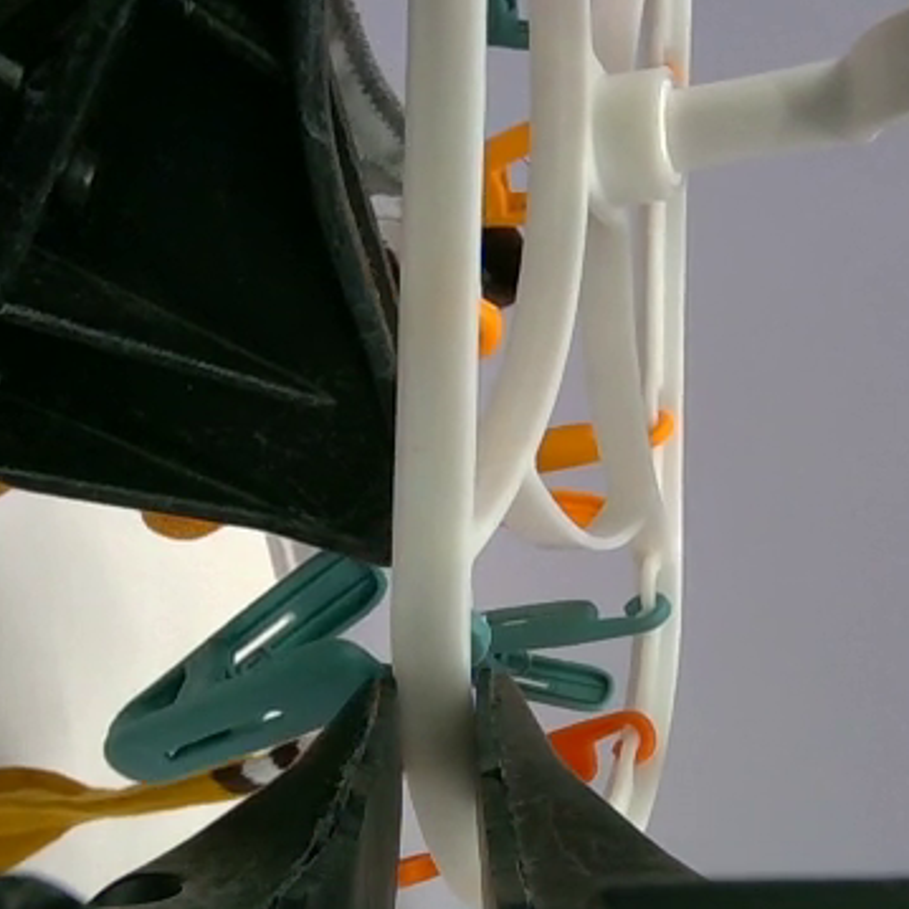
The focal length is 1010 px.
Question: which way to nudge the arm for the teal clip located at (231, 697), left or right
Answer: left

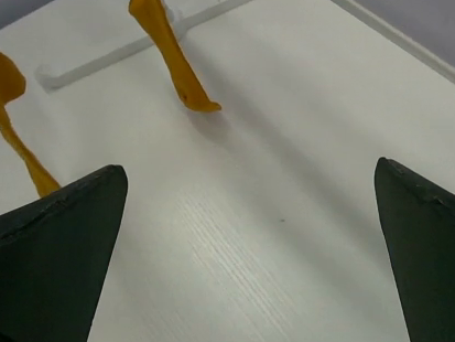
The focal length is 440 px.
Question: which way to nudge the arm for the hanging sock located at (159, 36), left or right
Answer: left

